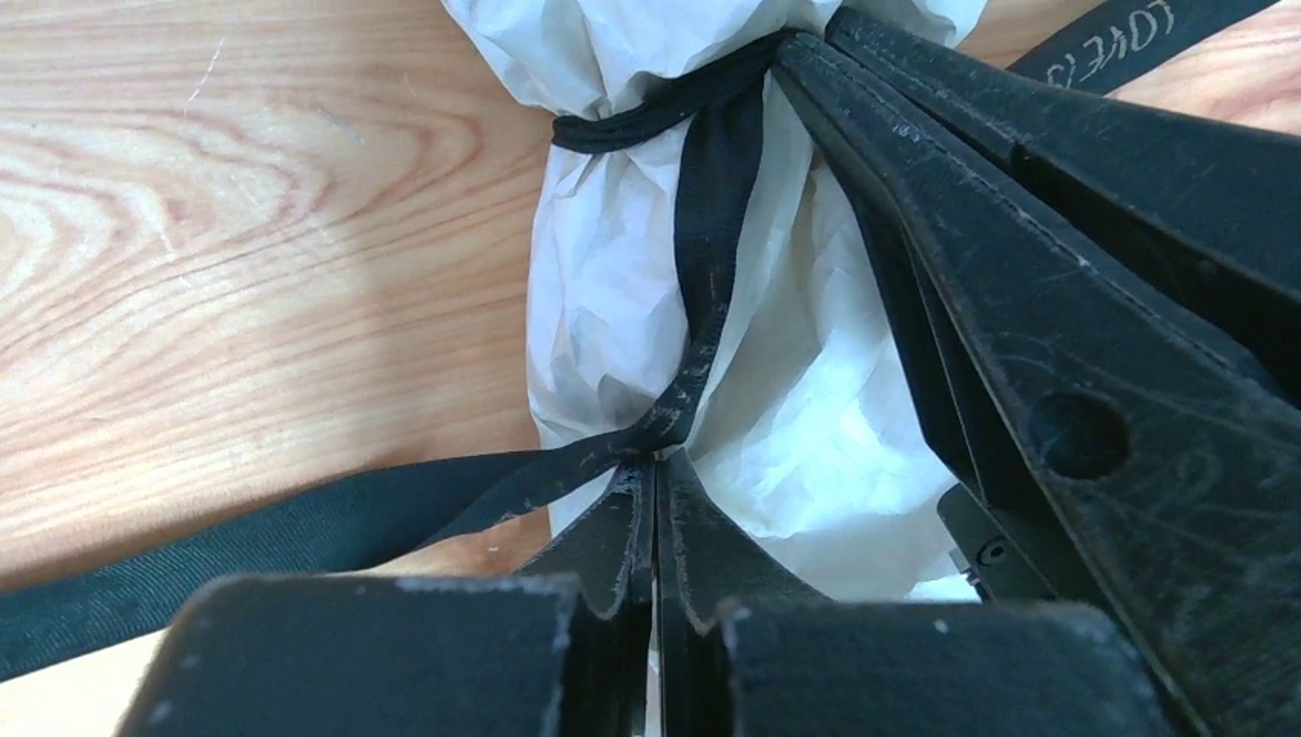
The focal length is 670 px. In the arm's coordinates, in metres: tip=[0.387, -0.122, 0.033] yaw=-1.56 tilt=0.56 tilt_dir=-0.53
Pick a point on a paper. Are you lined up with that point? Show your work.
Paper: at (820, 469)
Spot straight below the gripper: (629, 408)
Gap right in the image ≈ 0.035 m
Gap up in the image ≈ -0.002 m
Image right, in the arm's axes = (cos(yaw), sin(yaw)) = (cos(-1.56), sin(-1.56)) = (0.011, -1.000)
Image up, in the arm's axes = (-sin(yaw), cos(yaw)) = (1.000, 0.011)
Move = gap right · image right + gap up · image up = 0.035 · (0.011, -1.000) + (-0.002) · (1.000, 0.011) = (-0.002, -0.035) m
Goal = tip + move = (0.387, -0.122) + (-0.002, -0.035) = (0.385, -0.157) m
Length of the move = √((-0.002)² + (-0.035)²) = 0.035 m
Lined up (within 0.02 m)? 0.035 ≥ 0.02, so no
